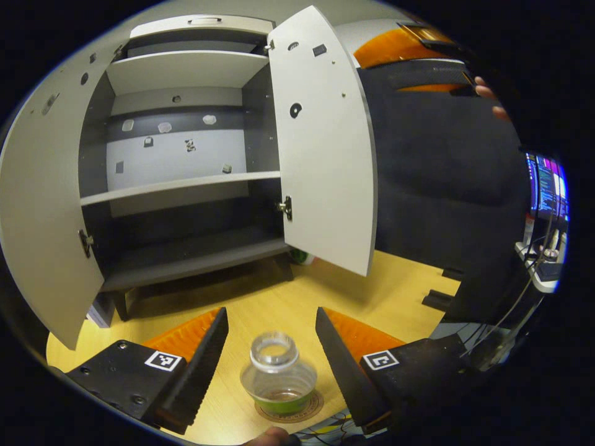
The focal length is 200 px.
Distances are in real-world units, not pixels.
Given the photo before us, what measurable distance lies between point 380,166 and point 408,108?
0.62m

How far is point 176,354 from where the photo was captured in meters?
0.07

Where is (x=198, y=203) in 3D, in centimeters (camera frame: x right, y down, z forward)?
(-31.4, -7.3, 57.0)

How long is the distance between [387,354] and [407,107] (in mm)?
1483

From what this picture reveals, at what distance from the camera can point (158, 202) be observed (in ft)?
1.61

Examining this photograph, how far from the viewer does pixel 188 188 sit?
54.0 centimetres

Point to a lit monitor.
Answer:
(545, 185)

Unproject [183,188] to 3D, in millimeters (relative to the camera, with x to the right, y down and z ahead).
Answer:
(-350, -124, 531)

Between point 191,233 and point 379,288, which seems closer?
point 379,288

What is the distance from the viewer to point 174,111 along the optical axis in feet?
1.52

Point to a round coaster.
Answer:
(311, 410)

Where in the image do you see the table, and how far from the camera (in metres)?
(260, 297), 0.443 metres

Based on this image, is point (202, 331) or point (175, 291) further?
point (175, 291)

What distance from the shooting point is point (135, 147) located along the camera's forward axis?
41.6cm

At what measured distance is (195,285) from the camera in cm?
47.3

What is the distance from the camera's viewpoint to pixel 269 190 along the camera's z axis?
0.53 metres

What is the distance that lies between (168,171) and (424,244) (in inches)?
52.08

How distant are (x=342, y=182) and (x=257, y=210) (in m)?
0.38

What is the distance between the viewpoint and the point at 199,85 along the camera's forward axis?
481mm

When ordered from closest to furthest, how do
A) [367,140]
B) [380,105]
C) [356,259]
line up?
[367,140] → [356,259] → [380,105]
